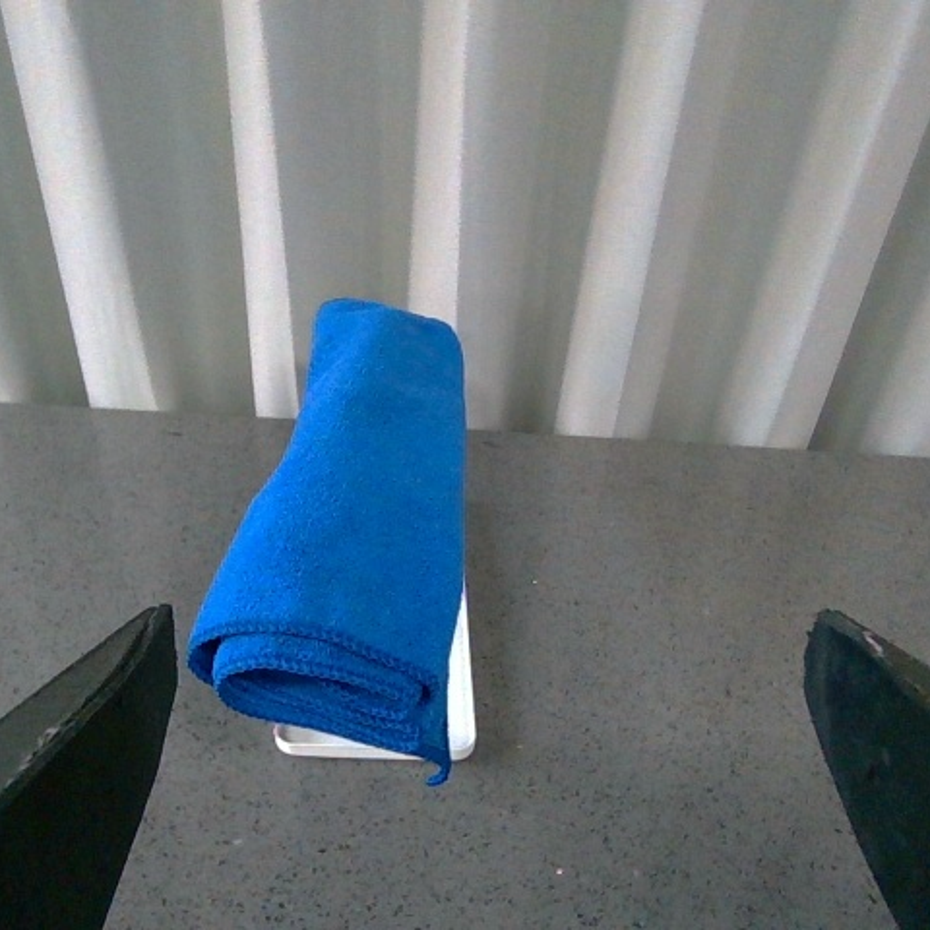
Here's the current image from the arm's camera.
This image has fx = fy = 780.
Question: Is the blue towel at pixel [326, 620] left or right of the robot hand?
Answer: left

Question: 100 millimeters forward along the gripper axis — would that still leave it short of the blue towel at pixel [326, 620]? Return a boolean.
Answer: true

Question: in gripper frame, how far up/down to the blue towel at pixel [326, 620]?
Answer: down 123 millimeters

